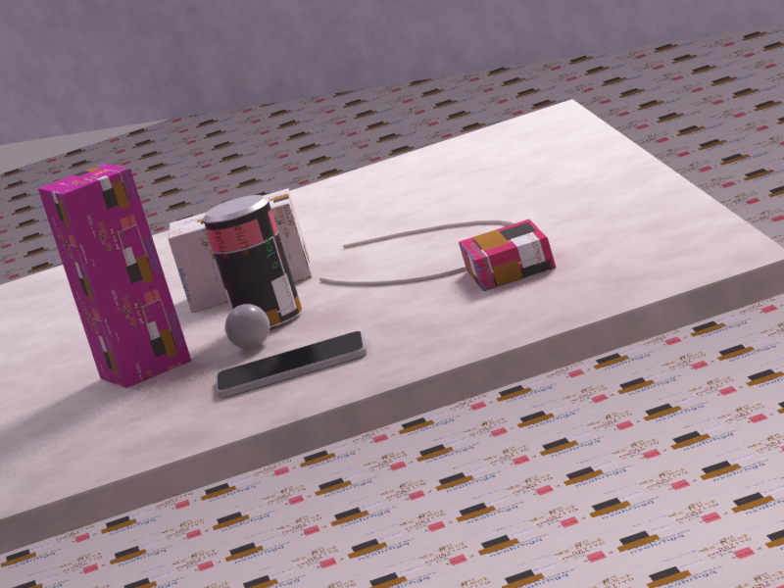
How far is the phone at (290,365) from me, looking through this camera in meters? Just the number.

3.0

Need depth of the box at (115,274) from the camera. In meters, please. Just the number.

3.1

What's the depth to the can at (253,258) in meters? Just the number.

3.1

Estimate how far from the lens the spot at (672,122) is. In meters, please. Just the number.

6.2

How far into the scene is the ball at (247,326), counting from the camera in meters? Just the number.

3.1

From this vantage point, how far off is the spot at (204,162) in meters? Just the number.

7.1

